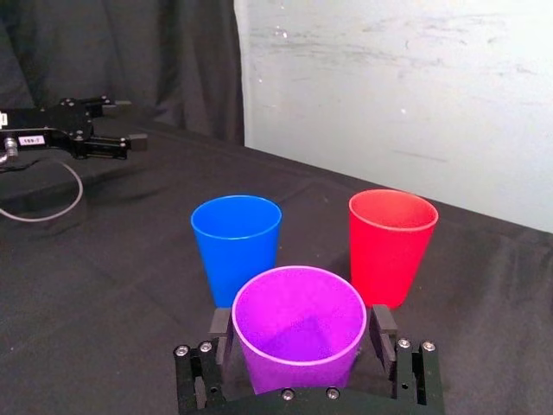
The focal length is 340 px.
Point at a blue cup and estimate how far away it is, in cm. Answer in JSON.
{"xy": [237, 226], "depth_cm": 27.8}
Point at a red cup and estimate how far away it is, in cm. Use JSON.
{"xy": [383, 211], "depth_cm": 28.9}
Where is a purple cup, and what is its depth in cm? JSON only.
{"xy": [298, 316], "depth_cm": 19.9}
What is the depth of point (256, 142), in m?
1.008
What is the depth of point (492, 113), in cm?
60.9
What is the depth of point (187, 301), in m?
0.282
